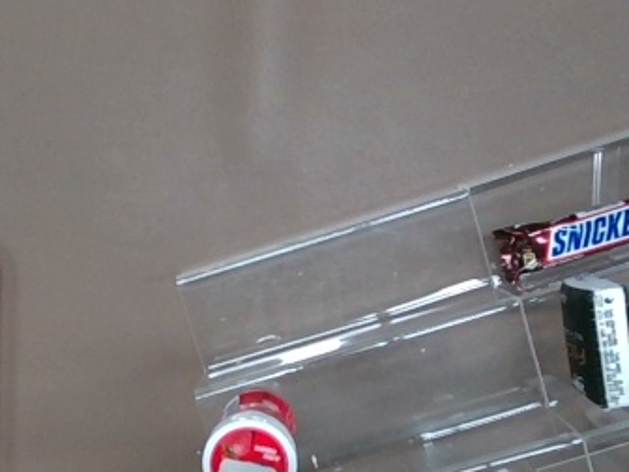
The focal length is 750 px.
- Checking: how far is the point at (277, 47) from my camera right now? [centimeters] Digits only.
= 57.2
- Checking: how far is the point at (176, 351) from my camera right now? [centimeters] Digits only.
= 57.7
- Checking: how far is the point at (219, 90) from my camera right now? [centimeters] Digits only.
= 57.3
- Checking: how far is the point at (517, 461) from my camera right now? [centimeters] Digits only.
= 46.5
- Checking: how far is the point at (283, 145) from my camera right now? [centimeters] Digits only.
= 57.3
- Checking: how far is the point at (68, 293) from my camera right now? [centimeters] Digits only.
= 57.6
